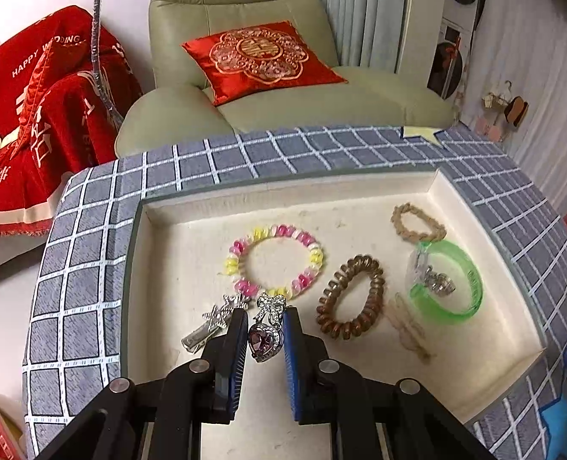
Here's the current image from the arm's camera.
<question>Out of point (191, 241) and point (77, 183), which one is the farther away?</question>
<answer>point (77, 183)</answer>
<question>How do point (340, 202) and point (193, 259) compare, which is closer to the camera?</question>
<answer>point (193, 259)</answer>
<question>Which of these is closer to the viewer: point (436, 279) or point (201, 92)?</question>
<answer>point (436, 279)</answer>
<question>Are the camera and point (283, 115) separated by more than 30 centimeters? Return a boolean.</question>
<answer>true</answer>
